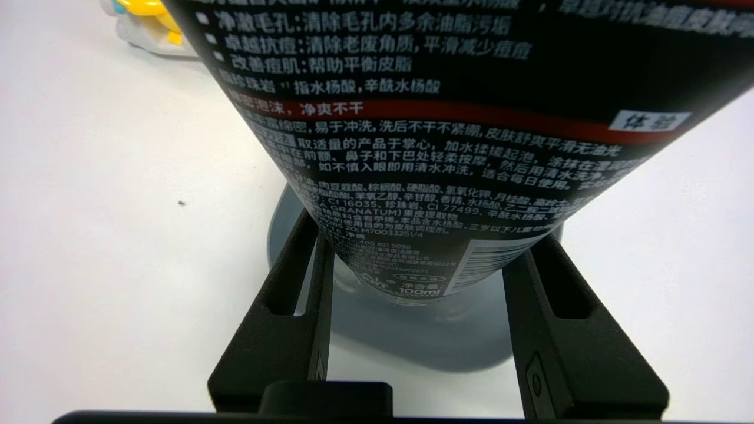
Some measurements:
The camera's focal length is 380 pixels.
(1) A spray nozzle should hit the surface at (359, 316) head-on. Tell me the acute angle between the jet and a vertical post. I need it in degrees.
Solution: 5°
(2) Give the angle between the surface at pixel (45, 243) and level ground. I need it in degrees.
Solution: 0°
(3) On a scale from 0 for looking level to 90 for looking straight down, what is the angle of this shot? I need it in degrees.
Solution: 68°
